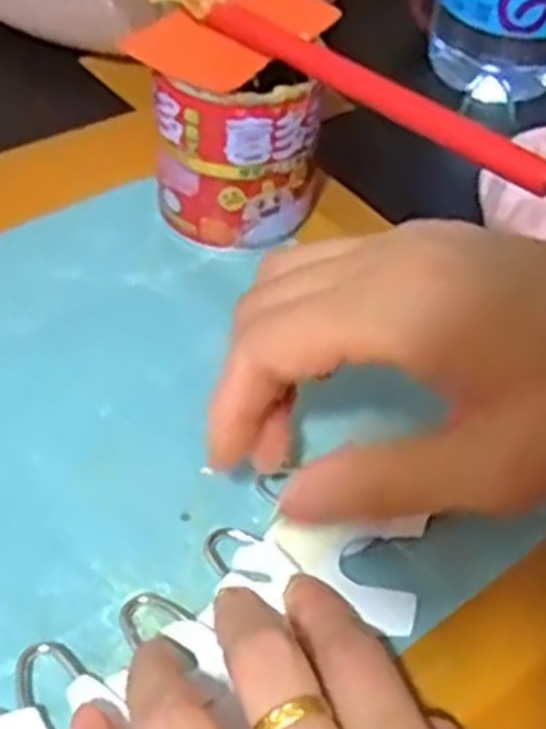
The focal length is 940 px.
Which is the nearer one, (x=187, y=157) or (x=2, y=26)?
(x=187, y=157)

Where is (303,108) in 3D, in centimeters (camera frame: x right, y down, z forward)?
(1.1, -9.3, 36.2)

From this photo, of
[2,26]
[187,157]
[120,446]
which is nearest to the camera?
[120,446]

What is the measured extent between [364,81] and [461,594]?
6.92 inches

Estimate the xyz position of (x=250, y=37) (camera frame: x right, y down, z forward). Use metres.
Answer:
(-0.008, -0.118, 0.363)

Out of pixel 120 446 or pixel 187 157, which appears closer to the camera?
pixel 120 446

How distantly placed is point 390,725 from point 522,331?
98 mm

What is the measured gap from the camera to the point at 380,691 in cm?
22.4

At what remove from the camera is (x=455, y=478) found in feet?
0.767

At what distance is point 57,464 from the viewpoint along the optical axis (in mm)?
312

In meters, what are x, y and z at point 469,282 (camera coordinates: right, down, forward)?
(0.047, -0.019, 0.227)

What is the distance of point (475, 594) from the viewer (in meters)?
0.283

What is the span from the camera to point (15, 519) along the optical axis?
0.297 metres

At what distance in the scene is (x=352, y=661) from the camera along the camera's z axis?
0.234 m

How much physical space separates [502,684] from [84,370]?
17.8 centimetres

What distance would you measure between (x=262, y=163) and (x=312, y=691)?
21.5cm

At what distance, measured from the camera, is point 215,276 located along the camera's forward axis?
15.13 inches

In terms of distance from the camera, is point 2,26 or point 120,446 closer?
point 120,446

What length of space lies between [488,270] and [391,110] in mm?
115

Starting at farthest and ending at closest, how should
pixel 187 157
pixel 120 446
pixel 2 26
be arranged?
pixel 2 26 > pixel 187 157 > pixel 120 446

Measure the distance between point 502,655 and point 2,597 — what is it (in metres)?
0.151

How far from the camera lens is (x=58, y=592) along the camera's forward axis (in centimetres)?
27.9

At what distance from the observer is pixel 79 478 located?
0.308m
